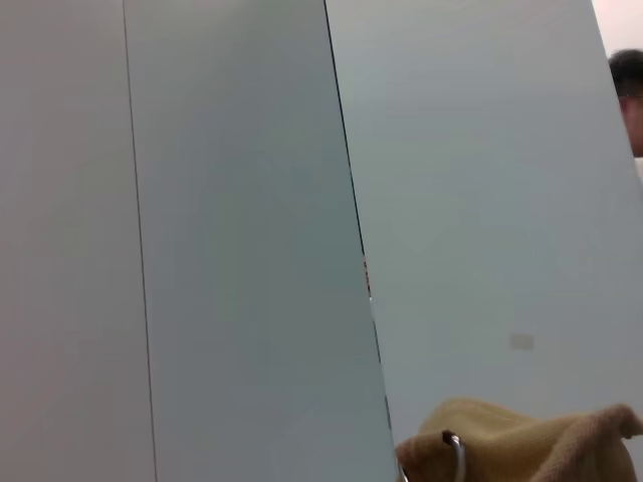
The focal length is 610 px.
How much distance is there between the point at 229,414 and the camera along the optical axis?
62.1cm

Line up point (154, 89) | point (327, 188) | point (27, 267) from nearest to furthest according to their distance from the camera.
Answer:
point (27, 267) < point (154, 89) < point (327, 188)

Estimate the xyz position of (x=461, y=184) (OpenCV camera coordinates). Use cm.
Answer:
(20.2, -8.2, 84.6)

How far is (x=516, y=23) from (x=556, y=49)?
0.211 ft

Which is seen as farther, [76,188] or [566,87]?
[566,87]

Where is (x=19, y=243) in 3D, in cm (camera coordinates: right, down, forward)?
(-23.0, 0.0, 48.1)

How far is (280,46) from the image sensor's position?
79.0 centimetres

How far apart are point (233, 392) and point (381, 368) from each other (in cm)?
27.9

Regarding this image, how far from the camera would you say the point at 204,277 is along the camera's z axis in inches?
24.63

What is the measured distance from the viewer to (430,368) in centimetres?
83.2

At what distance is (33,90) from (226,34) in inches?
10.55

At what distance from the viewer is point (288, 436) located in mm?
680

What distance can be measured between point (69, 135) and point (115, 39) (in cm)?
12.1

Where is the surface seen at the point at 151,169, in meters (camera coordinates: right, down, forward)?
(-0.160, -0.073, 0.599)

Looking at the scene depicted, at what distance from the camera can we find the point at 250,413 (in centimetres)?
64.3

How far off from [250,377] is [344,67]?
464 millimetres

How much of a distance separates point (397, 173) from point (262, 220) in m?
0.24

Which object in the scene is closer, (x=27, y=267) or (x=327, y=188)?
(x=27, y=267)

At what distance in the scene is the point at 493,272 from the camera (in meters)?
0.83

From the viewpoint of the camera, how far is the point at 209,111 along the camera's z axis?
67.4cm

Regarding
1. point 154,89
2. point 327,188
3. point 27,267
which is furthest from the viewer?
point 327,188

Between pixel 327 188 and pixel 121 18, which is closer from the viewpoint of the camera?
pixel 121 18

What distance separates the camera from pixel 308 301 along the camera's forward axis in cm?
74.5
